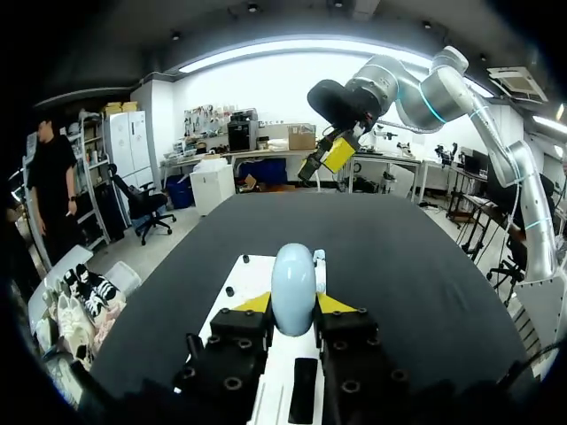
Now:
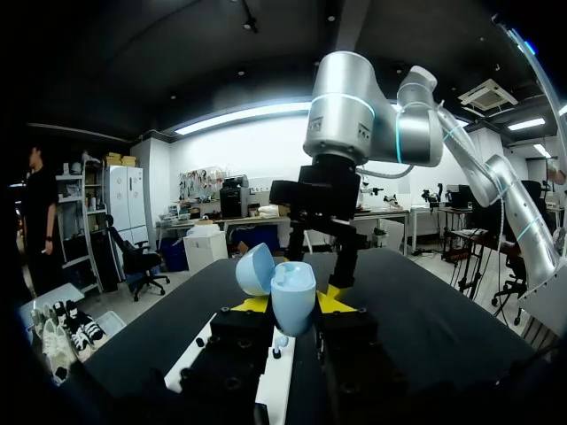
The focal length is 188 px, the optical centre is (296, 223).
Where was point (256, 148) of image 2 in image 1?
[267, 82]
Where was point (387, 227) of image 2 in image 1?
[397, 173]
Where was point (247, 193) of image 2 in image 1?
[256, 126]
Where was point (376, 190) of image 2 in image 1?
[390, 135]
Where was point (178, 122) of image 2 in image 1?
[182, 61]
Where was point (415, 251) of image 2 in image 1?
[421, 202]
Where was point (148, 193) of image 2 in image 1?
[152, 134]
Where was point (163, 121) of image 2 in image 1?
[165, 62]
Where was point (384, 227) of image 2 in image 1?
[394, 172]
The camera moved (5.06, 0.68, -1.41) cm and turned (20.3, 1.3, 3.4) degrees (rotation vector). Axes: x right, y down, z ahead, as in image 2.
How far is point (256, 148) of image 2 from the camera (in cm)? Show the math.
Same point in image 1: (267, 82)
Lens distortion: too large to triangulate
Depth ≈ 307.9 cm
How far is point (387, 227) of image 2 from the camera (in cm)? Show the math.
Same point in image 1: (397, 173)
Lens distortion: too large to triangulate
Depth ≈ 268.2 cm
